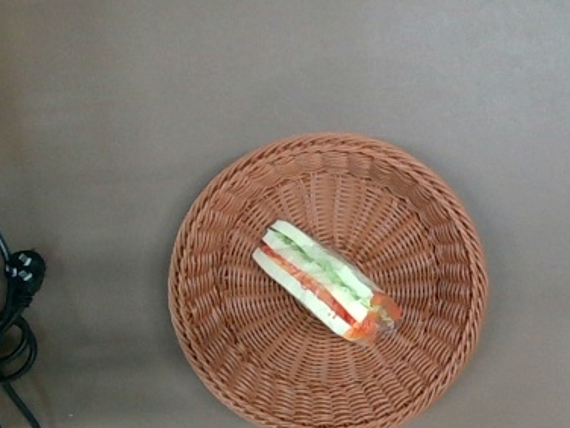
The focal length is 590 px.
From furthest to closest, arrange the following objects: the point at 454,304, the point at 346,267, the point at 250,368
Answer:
the point at 250,368 → the point at 454,304 → the point at 346,267

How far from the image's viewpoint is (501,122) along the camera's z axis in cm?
56.1

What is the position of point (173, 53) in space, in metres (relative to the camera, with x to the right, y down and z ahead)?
(-0.103, -0.150, 0.572)

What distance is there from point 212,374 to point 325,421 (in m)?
0.120

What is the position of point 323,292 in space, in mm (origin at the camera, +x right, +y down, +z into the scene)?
(33, 65, 488)

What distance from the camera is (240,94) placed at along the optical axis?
574 mm

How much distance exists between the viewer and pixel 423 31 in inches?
21.80

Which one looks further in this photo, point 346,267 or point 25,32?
point 25,32

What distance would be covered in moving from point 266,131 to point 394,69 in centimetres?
13.6

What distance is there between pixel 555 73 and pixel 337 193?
23.9 cm

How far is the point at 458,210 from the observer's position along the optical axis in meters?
0.521

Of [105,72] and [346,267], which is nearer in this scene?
[346,267]

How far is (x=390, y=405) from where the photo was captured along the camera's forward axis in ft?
1.851

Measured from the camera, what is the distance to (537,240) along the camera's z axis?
1.891 ft

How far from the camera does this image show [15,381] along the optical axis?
0.632m

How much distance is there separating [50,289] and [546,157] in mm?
515

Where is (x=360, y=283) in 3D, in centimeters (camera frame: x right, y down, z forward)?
(6.2, 5.6, 47.3)

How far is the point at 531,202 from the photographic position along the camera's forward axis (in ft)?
1.873

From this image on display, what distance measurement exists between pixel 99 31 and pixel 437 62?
0.318 meters

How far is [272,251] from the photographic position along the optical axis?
550 millimetres

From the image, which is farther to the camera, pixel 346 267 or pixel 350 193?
pixel 350 193

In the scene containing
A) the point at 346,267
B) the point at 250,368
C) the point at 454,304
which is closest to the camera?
the point at 346,267

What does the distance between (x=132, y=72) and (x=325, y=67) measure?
0.182m
